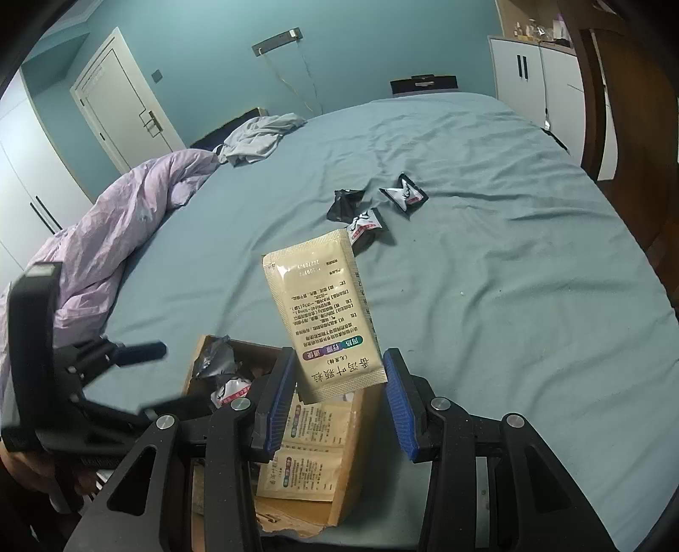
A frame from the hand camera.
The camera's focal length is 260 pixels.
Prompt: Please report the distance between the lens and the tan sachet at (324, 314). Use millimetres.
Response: 114 millimetres

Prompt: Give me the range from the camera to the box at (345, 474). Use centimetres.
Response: 14.3 centimetres

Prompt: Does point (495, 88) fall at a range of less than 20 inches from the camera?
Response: Nope

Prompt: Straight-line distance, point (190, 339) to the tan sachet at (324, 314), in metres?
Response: 0.330 metres

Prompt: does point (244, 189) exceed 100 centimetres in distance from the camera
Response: Nope

